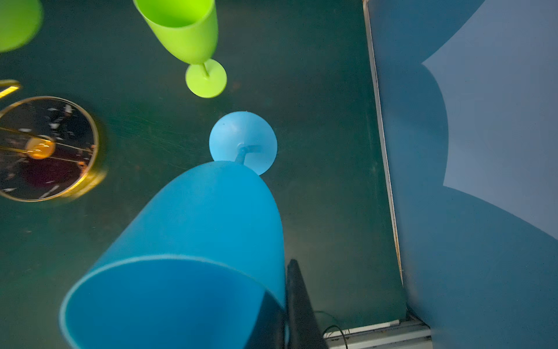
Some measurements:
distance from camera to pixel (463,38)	30 centimetres.
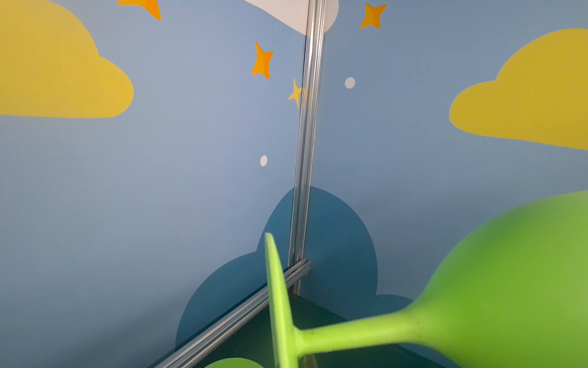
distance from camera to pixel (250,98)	59 centimetres.
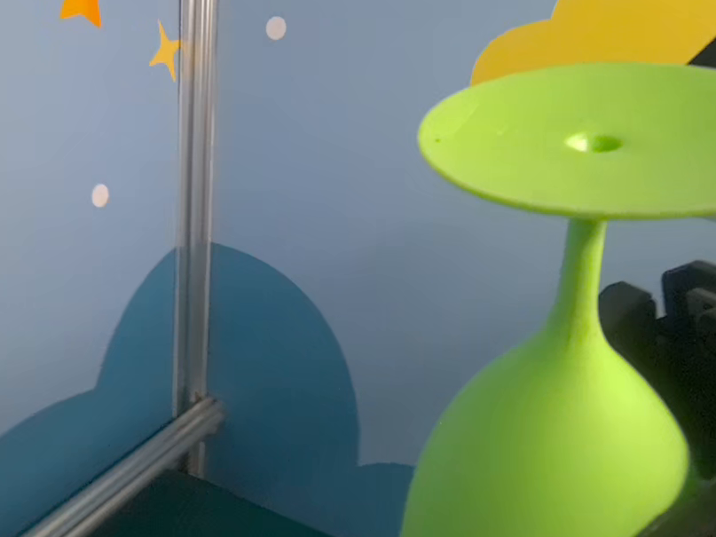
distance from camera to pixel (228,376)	85 centimetres.
